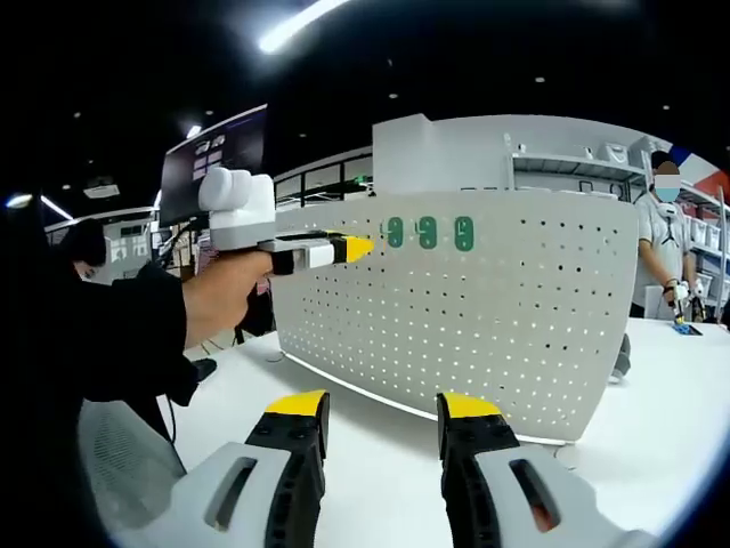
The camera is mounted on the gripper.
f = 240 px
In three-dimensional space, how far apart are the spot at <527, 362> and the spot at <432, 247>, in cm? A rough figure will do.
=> That's roughly 21 cm.
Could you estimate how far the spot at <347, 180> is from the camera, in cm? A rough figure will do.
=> That's 400 cm.
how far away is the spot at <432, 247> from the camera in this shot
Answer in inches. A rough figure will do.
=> 13 in or so.
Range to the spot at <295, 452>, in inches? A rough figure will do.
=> Maybe 2 in.
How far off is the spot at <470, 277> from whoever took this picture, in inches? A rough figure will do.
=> Approximately 12 in.
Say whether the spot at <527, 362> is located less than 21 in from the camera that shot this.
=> Yes
